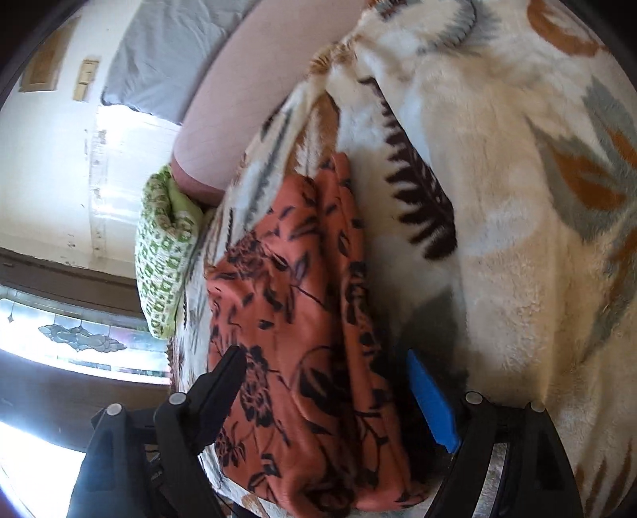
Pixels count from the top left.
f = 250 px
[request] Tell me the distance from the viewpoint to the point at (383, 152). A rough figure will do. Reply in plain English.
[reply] Roughly 179mm.
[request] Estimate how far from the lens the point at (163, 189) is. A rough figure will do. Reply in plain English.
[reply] Roughly 647mm from the viewpoint.
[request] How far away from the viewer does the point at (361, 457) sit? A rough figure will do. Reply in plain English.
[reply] Approximately 100mm.
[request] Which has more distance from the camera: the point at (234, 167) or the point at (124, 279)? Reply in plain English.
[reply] It's the point at (124, 279).
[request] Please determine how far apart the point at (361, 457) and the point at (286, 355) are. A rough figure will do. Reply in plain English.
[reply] I get 70mm.
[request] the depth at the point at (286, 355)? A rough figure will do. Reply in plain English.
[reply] Maybe 131mm.
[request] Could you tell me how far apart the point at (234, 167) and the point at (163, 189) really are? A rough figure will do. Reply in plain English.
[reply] It's about 316mm.
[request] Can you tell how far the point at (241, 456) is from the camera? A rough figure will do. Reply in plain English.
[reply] The depth is 160mm.
